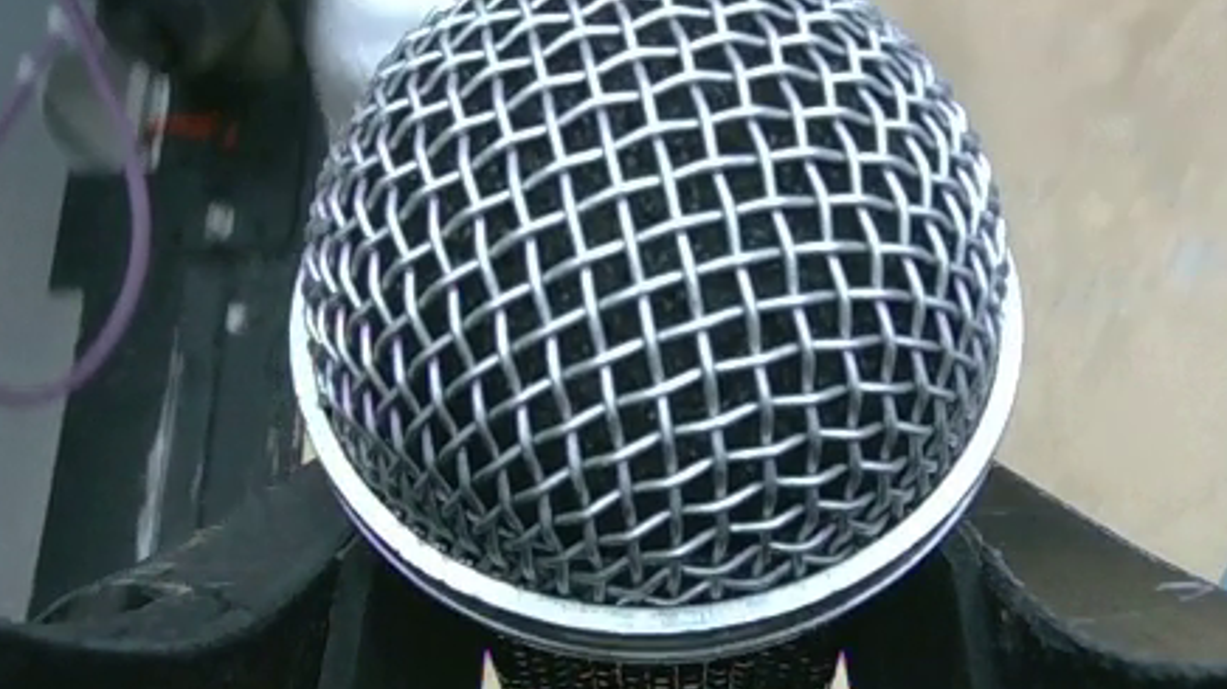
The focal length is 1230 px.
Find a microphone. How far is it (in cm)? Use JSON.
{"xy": [659, 299], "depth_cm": 7.9}
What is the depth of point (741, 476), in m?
0.080
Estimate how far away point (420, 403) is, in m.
0.083
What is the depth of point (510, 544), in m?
0.085
